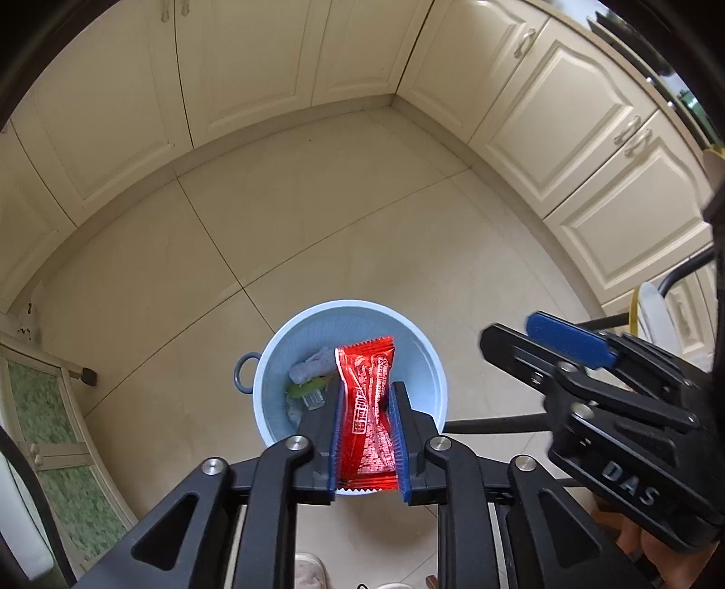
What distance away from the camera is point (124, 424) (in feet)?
1.660

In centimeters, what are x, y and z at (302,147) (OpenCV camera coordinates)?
(-21.1, -59.4, 91.6)

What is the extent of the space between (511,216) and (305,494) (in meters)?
1.238

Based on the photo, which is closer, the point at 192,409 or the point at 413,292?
the point at 192,409

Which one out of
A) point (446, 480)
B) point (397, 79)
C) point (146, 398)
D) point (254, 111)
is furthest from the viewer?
point (397, 79)

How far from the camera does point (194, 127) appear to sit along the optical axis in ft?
1.910

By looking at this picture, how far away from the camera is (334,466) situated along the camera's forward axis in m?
0.070

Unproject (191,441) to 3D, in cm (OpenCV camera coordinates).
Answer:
(-39.3, 29.8, 55.1)

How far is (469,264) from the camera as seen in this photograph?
891 millimetres

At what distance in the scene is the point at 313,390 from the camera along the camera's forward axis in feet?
0.601

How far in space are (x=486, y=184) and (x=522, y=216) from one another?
0.651ft

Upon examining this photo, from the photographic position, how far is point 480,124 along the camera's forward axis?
2.858 feet

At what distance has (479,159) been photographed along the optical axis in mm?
996

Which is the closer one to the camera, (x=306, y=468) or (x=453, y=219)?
(x=306, y=468)

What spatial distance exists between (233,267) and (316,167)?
455 millimetres

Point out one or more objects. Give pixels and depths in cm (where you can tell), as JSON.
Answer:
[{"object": "blue bin", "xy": [426, 362]}, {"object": "red wrapper", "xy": [368, 407], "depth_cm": 11.3}]

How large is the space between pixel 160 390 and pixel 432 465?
723mm

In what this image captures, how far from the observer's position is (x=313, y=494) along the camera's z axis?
6.2cm
